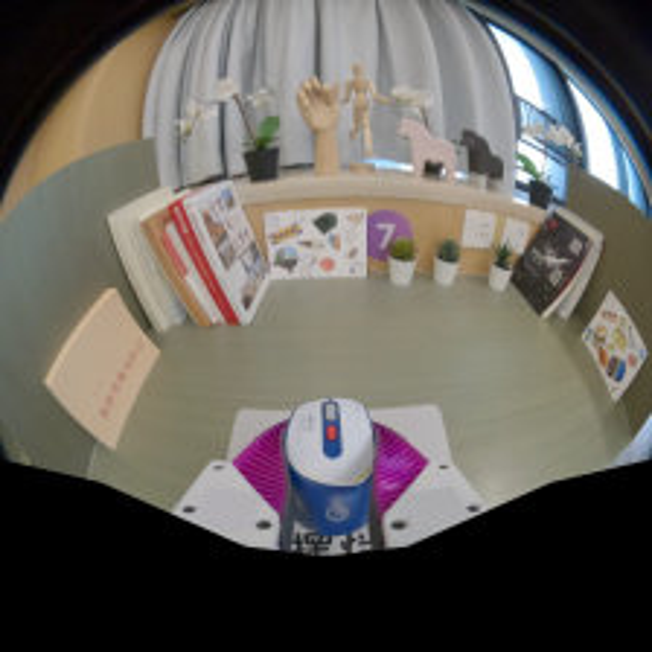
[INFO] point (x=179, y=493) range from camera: 0.21 meters
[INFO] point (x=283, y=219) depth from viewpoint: 0.49 meters
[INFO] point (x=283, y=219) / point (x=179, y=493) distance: 0.51 meters
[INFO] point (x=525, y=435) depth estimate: 0.24 meters
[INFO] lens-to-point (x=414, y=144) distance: 0.44 meters
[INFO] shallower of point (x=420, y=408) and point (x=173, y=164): point (x=420, y=408)
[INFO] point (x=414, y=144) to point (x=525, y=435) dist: 0.60 meters
